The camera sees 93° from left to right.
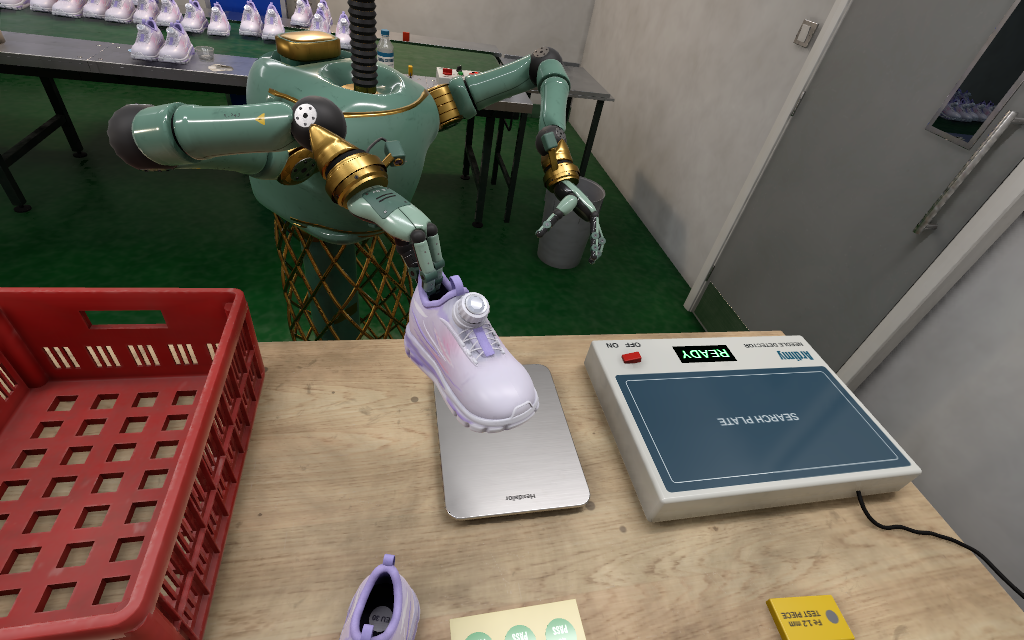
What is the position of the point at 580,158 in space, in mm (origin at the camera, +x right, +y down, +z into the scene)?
(545, -1285, 3865)

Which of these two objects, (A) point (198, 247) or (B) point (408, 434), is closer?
(B) point (408, 434)

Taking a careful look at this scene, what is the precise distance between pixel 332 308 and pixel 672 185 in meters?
2.285

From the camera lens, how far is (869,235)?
1.583 m

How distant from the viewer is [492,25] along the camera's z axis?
3.868m

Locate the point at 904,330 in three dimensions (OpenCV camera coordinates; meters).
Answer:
(1.254, 0.034, 1.551)

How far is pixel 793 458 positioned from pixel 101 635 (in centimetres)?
79.5

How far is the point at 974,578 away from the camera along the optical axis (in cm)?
68.0

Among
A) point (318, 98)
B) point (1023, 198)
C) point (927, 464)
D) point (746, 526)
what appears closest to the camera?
point (318, 98)

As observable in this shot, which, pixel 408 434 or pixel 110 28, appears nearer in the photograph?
pixel 408 434

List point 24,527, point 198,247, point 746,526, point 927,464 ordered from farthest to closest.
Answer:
1. point 198,247
2. point 927,464
3. point 746,526
4. point 24,527

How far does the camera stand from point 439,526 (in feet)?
2.030

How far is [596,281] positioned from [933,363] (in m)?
1.437

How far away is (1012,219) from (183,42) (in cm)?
282.6

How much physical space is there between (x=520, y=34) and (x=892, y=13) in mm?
3017

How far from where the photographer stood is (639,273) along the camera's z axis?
273.3cm

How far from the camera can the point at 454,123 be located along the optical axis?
101.2cm

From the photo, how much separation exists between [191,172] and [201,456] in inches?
116.29

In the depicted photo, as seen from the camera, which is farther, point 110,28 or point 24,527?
point 110,28

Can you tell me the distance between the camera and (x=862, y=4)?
1.596 metres

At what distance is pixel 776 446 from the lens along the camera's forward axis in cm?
71.9

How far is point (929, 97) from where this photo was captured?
4.601ft

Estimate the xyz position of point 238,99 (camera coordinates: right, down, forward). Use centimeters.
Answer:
(-164.7, -132.8, 292.5)
